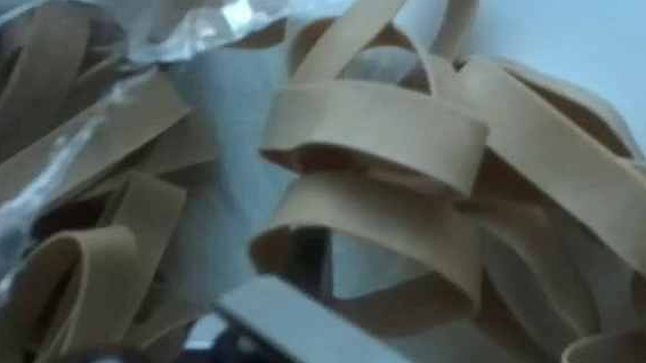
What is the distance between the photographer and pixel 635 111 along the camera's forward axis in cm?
16.8

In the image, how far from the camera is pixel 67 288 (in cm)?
19.3

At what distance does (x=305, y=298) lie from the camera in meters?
0.125

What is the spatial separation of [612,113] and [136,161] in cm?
10.5

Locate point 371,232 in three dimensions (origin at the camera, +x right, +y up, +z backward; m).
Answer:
(0.009, -0.009, -0.153)

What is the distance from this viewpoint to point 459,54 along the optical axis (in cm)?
17.5

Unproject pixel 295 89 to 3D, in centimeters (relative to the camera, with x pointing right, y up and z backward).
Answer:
(-0.5, 1.8, -16.1)

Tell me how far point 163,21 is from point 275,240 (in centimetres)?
4.7

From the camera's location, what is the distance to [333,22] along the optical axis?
0.172 meters

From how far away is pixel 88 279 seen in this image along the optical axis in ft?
0.587

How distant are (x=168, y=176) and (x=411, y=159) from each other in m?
0.082

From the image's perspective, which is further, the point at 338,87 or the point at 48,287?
the point at 48,287

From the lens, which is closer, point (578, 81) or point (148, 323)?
point (578, 81)

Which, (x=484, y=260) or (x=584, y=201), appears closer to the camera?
(x=584, y=201)

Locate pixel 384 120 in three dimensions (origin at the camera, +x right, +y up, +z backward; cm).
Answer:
(1.1, 1.1, -14.7)

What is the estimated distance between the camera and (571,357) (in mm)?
163

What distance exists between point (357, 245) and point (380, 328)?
26mm

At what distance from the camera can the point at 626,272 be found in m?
0.170

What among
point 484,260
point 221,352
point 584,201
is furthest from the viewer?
point 484,260

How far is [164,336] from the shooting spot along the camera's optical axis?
20.8 cm

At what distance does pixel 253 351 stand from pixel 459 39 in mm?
88

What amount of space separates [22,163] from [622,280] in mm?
127

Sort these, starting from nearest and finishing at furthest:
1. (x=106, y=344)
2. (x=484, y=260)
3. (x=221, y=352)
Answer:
(x=221, y=352), (x=484, y=260), (x=106, y=344)
